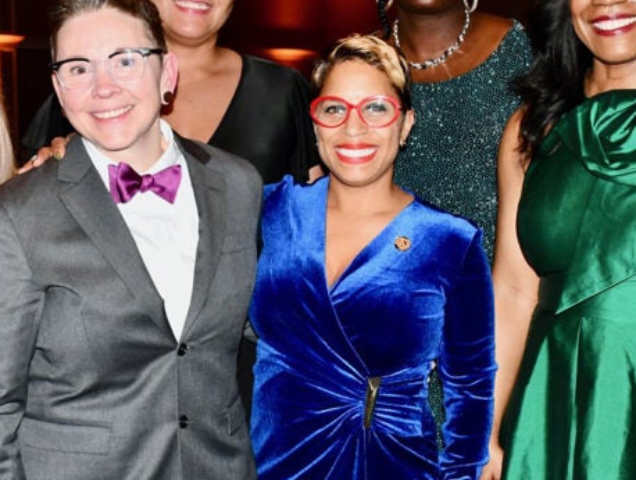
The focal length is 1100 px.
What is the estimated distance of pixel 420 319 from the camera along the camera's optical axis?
2027 mm

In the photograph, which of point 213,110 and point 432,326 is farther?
point 213,110

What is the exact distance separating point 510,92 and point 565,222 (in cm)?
50

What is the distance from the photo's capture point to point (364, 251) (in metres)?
2.03

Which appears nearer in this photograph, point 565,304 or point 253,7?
point 565,304

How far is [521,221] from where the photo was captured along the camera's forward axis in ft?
7.12

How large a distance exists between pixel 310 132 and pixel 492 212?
17.4 inches

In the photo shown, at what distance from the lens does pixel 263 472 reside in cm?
207

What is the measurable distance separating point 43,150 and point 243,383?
625 mm

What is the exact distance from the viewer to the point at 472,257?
2.05m

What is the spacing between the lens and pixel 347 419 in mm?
2049

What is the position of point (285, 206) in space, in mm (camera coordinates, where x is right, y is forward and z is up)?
(-63, 2110, 65)

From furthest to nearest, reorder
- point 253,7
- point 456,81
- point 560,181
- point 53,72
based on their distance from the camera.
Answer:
point 253,7 > point 456,81 > point 560,181 > point 53,72

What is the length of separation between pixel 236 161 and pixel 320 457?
565 millimetres

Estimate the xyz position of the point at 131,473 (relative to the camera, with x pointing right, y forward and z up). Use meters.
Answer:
(-0.30, 1.74, -0.37)

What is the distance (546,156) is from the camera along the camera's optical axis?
7.11ft

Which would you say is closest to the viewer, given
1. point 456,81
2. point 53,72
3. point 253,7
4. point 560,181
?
point 53,72

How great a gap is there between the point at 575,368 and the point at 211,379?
2.28 ft

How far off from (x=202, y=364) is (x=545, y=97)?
0.92 metres

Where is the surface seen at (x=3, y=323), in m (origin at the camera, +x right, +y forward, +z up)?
(-0.48, 1.64, -0.13)

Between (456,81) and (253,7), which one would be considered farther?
(253,7)

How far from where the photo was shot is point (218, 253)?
1.85m

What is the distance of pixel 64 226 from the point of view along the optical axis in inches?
67.0
